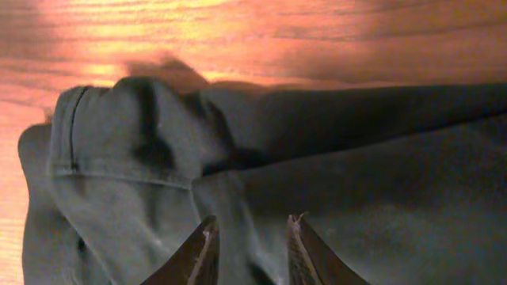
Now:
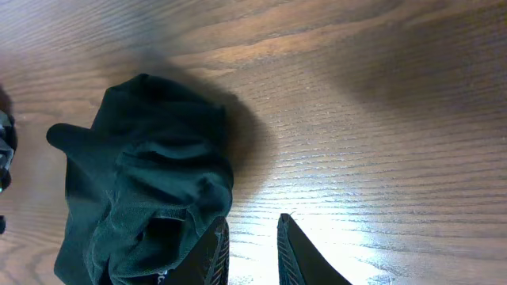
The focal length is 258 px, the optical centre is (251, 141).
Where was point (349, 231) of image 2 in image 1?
out of view
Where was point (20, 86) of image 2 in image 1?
out of view
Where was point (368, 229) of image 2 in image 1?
out of view
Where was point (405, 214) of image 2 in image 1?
out of view
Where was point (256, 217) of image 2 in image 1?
out of view
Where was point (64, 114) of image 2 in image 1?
out of view
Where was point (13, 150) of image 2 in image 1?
out of view
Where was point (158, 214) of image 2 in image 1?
out of view
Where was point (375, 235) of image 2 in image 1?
out of view
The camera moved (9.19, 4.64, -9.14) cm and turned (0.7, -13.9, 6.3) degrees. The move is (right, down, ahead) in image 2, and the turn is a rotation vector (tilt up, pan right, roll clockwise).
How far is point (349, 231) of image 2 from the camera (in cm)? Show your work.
In image 1: out of view, so can't triangulate
Depth ≈ 20.0 cm
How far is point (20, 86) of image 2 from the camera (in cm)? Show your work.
In image 1: out of view, so can't triangulate
Depth ≈ 38.7 cm
